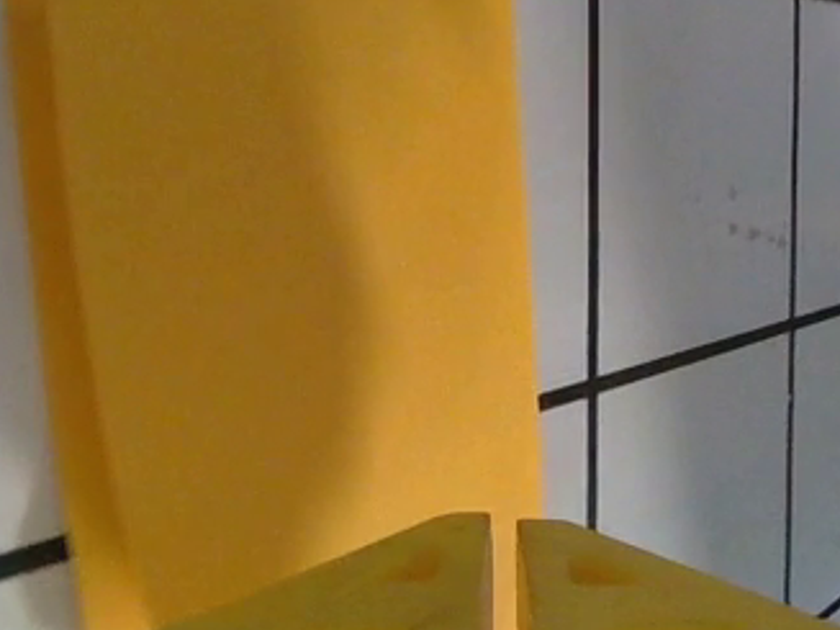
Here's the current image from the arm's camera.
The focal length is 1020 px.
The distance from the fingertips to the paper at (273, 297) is 8.1 cm.
